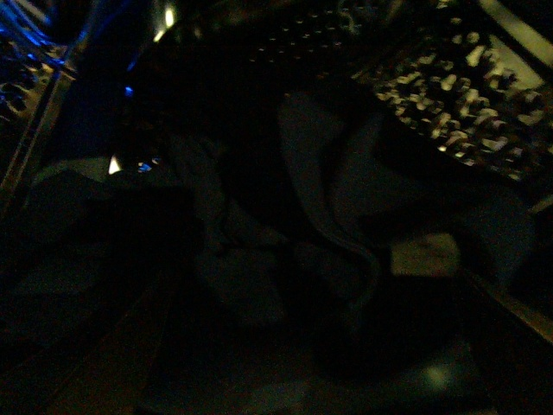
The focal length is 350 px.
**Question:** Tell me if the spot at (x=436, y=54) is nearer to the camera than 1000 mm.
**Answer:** Yes.

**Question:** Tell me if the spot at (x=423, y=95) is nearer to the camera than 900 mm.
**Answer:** Yes.

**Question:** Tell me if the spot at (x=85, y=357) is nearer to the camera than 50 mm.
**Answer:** No.

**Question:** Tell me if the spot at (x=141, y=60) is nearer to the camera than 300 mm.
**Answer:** No.

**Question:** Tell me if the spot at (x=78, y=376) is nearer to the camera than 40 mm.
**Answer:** No.

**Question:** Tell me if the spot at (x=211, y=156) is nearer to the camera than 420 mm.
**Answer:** Yes.

